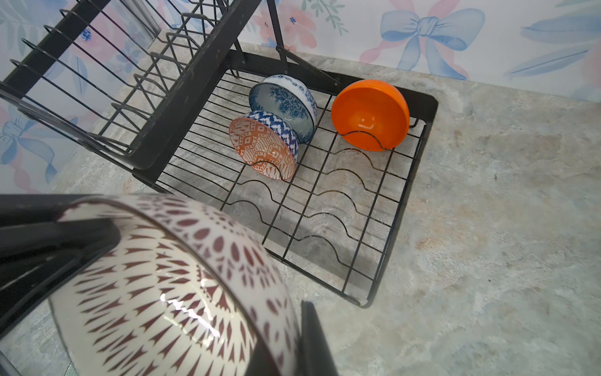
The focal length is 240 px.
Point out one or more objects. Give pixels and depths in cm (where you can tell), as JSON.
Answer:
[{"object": "blue bowl", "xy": [284, 98]}, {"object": "orange bowl", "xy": [369, 114], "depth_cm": 35.8}]

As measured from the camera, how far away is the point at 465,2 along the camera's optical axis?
1.083ft

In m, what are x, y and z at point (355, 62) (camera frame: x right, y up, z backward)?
(0.108, 0.237, -0.473)

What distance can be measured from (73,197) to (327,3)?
0.457 m

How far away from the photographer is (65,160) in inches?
22.01

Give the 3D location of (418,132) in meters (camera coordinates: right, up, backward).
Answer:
(0.192, 0.085, -0.392)

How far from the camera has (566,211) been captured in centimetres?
32.7

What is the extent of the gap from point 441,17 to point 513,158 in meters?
0.224

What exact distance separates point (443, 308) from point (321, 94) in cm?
36.3

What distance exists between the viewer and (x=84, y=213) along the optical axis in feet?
0.271

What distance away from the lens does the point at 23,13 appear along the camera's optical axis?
0.431 meters

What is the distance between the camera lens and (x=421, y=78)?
431mm

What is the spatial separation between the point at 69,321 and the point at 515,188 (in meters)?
0.476

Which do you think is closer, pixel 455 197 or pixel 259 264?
pixel 259 264

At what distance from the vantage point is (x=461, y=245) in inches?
13.09

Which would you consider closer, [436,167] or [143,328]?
[143,328]

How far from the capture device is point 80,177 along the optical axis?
1.584ft

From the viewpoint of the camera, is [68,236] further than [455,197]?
No
